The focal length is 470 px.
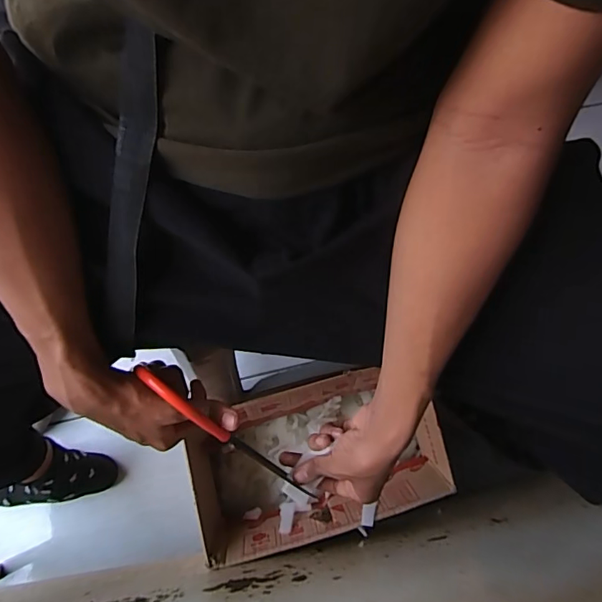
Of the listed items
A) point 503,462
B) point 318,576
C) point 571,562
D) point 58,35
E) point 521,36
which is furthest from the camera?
point 503,462

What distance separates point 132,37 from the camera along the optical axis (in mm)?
258

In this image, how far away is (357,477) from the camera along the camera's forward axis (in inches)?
15.83

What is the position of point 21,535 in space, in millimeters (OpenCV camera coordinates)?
(-454, 380, 766)

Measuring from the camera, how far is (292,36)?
21.1cm

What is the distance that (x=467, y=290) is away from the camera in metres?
0.296

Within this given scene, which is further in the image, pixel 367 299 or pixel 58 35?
pixel 367 299

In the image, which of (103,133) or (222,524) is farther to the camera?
(222,524)

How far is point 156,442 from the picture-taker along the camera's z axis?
40.4cm

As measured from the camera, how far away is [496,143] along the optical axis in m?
0.254

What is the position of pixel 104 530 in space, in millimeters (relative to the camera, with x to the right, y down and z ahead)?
(-323, 376, 773)

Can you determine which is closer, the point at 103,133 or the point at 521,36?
the point at 521,36

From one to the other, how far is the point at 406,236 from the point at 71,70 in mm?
233

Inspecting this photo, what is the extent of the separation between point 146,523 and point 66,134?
67.1 centimetres

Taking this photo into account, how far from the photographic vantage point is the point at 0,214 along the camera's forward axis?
0.945 feet

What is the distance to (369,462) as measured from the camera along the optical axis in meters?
0.385

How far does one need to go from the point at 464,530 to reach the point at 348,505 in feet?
0.455

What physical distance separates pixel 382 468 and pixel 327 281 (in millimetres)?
161

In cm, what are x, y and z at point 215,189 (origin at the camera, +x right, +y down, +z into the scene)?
(-5.6, -7.3, 30.8)

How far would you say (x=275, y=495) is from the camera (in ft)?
2.150

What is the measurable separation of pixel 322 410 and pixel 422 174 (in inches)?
18.05

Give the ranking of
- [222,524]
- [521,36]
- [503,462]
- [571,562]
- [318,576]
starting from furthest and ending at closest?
[503,462] > [222,524] > [318,576] > [571,562] > [521,36]

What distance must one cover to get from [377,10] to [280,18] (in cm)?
4.3
